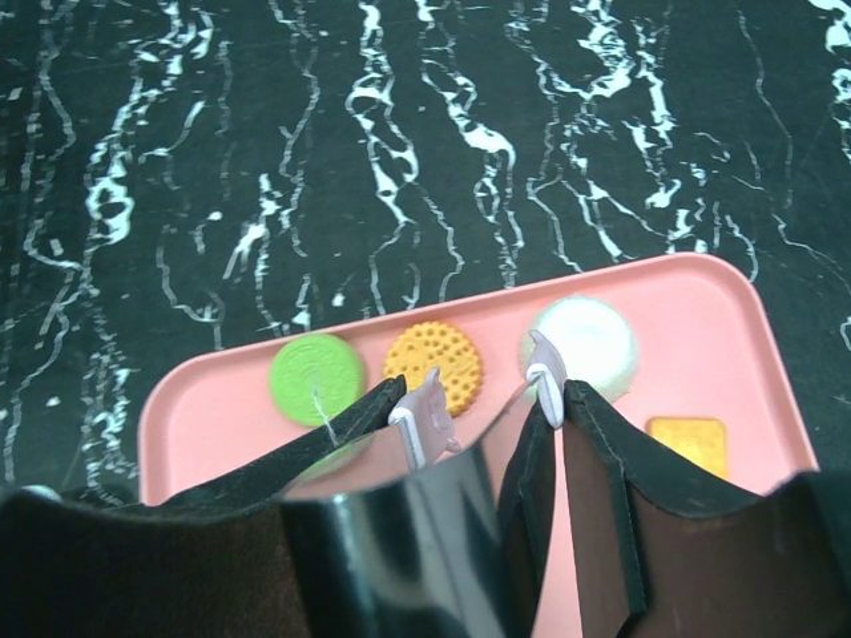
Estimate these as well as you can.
**To get closer to the round green pastry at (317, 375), which way should the gripper slide sideways in the camera's view, right or left?**
left

**If only the left half of the picture were kept, would the part of the pink tray at (712, 371) be cropped out?**
yes

**Answer true or false: in the wrist camera view, the gripper is to the right of the round green pastry.**
true

